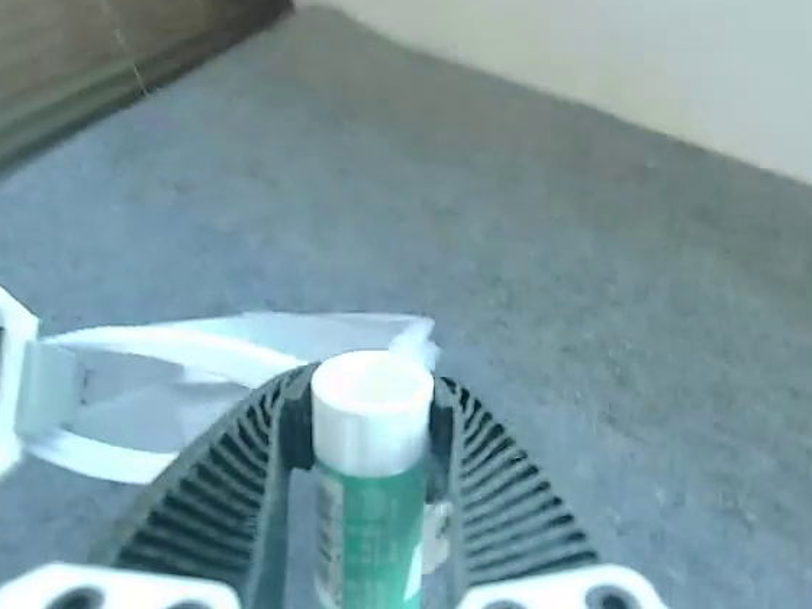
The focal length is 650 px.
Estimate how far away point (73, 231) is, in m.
0.512
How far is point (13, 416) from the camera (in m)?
0.161
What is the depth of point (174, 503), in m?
0.089
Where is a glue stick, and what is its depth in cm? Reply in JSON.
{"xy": [370, 395], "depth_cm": 11.0}
